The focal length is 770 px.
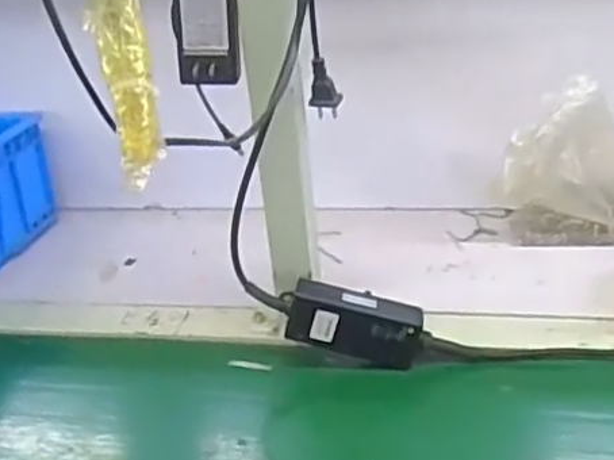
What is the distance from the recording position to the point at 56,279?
874mm

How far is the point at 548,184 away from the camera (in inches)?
31.78

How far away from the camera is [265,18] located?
637 millimetres

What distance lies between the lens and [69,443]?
64.0 centimetres

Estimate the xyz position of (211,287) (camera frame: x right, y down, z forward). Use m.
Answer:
(-0.105, 0.063, 0.843)

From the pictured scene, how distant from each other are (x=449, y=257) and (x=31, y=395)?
17.75 inches

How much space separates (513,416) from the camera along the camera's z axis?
63.3cm

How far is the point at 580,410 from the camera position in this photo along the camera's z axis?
25.07 inches

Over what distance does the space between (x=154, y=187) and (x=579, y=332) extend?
0.614m

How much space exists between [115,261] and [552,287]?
0.493 m

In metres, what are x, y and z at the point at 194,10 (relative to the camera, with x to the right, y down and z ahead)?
(-0.088, -0.171, 0.603)

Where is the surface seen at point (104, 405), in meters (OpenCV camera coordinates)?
(-0.178, 0.154, 0.674)

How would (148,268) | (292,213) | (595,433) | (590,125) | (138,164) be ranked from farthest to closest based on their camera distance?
(148,268) > (590,125) > (292,213) > (595,433) > (138,164)

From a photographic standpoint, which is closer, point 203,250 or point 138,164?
point 138,164

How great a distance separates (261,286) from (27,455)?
242 millimetres

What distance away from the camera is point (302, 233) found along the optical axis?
2.250 ft

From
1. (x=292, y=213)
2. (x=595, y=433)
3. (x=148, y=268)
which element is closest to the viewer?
(x=595, y=433)

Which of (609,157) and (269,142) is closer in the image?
(269,142)

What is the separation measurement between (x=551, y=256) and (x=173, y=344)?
1.334ft

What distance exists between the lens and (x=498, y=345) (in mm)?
689

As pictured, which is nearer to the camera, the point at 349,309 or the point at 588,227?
the point at 349,309

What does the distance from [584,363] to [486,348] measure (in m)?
0.086

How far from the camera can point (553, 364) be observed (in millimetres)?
679
